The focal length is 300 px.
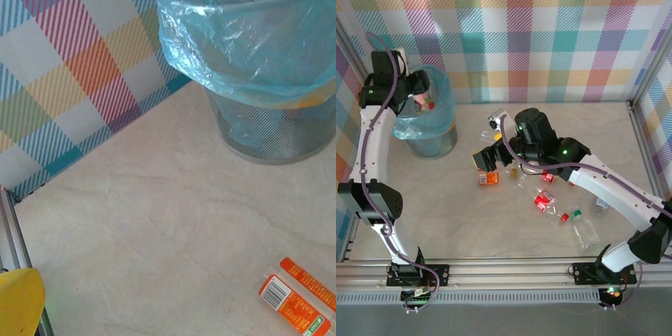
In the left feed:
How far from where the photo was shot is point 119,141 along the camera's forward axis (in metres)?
0.636

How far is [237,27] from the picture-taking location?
28.0 centimetres

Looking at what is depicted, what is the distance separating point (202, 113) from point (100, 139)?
0.867ft

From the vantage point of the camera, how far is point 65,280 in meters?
0.483

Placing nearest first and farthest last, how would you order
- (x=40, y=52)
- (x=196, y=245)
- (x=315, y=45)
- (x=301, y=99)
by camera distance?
(x=315, y=45) → (x=301, y=99) → (x=196, y=245) → (x=40, y=52)

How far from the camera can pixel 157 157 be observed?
0.575m

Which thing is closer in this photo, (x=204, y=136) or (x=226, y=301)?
(x=226, y=301)

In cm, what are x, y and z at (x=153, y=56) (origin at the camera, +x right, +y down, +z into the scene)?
(-3.1, -24.8, 66.4)

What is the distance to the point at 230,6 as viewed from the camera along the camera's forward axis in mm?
266

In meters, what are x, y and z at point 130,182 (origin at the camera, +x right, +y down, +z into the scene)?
(-0.070, 0.027, 0.559)

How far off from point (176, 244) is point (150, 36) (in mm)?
438

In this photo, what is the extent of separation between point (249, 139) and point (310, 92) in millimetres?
135

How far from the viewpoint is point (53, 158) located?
0.686m

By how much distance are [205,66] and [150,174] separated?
0.263 meters

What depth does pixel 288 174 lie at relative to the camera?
0.462m

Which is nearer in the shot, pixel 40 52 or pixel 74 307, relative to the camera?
pixel 74 307

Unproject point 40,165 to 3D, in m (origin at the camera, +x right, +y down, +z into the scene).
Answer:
(-0.286, -0.005, 0.679)

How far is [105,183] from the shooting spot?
1.899 ft

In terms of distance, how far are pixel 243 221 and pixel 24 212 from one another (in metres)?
0.433

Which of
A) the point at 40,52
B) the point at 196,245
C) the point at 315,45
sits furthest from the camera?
the point at 40,52

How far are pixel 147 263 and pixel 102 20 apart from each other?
1.470ft

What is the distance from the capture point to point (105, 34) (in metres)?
0.583
